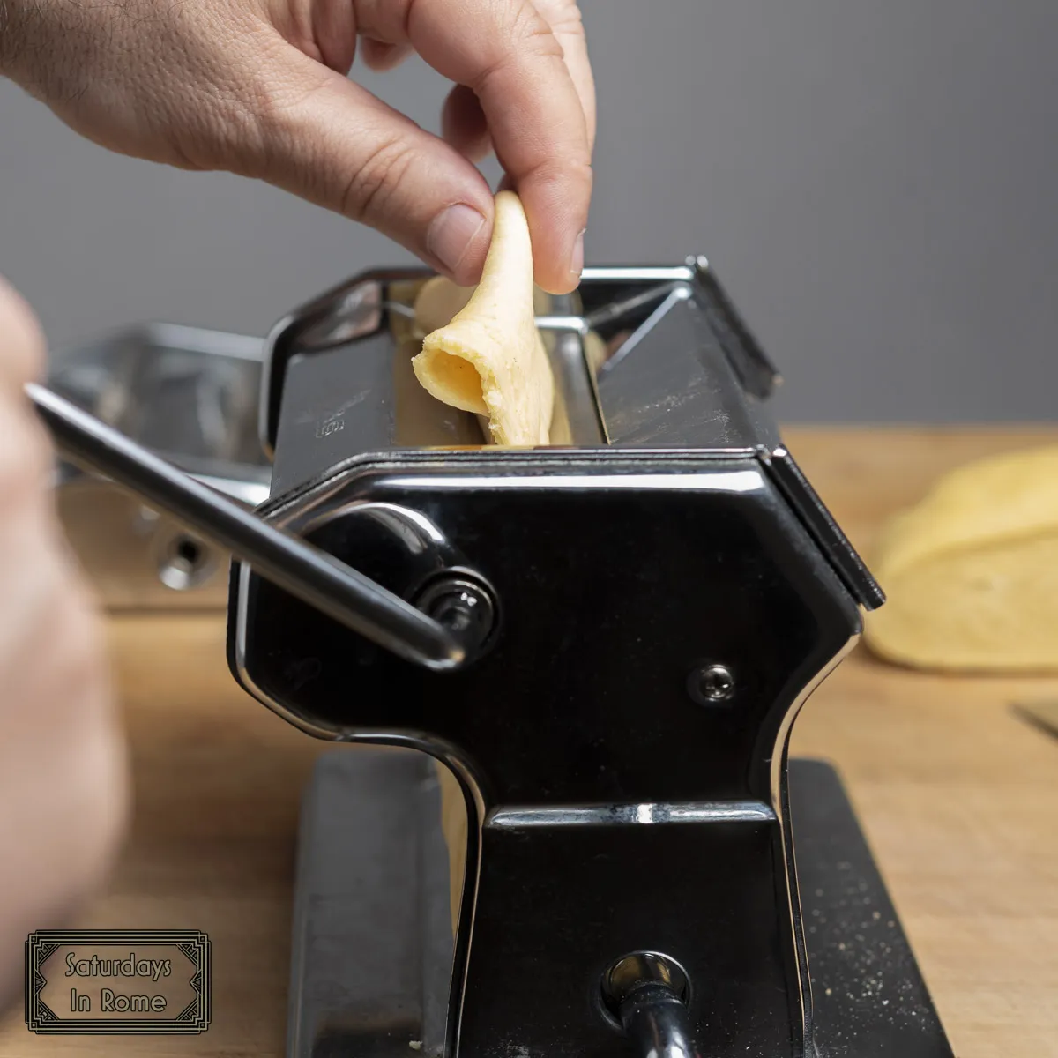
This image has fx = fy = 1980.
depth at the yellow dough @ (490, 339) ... 0.412 m
